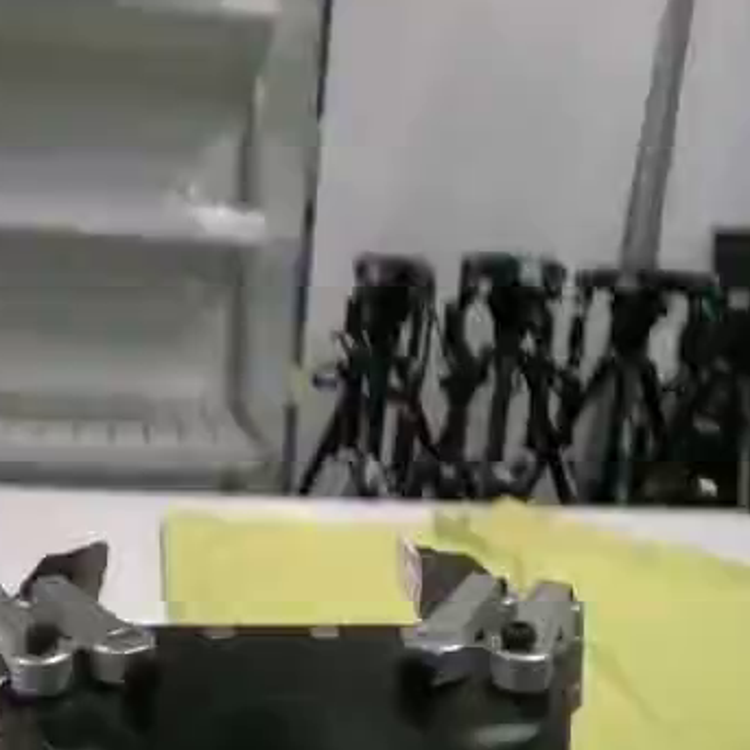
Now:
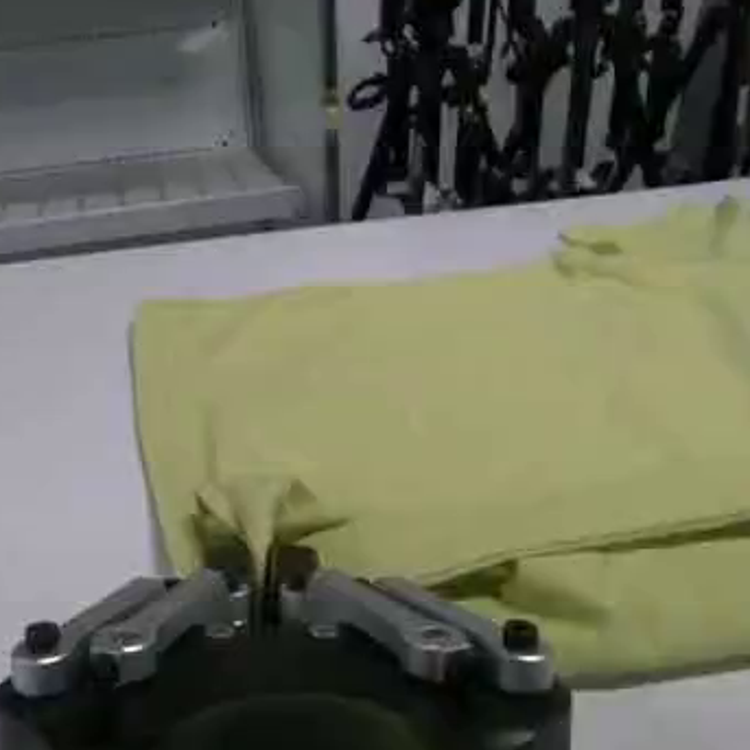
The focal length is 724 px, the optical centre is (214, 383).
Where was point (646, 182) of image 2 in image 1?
[555, 483]
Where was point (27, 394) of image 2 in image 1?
hidden
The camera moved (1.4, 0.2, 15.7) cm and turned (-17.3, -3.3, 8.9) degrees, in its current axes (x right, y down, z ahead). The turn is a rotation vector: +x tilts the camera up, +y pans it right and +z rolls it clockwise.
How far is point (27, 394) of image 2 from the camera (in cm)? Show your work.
In image 1: hidden, so can't triangulate
Depth ≈ 37.8 cm
